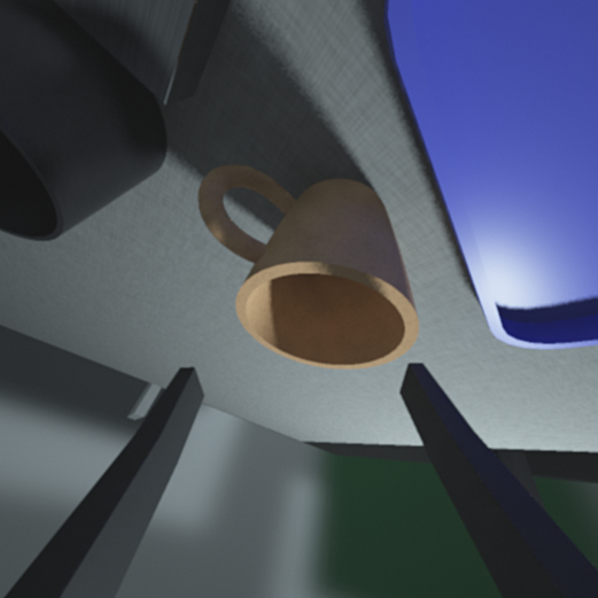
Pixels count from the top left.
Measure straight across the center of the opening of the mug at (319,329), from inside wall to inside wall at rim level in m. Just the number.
0.070
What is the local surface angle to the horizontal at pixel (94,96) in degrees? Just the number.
89
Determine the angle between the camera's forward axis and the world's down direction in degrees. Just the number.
51
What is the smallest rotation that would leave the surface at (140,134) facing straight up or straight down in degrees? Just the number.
89
